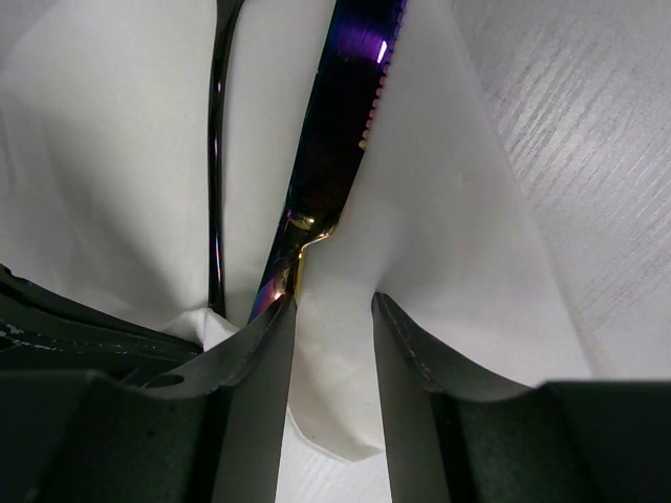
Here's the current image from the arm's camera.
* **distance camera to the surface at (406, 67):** 4.6 inches
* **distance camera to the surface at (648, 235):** 4.9 inches
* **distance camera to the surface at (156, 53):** 5.1 inches
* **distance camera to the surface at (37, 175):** 6.4 inches
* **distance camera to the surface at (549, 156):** 4.7 inches
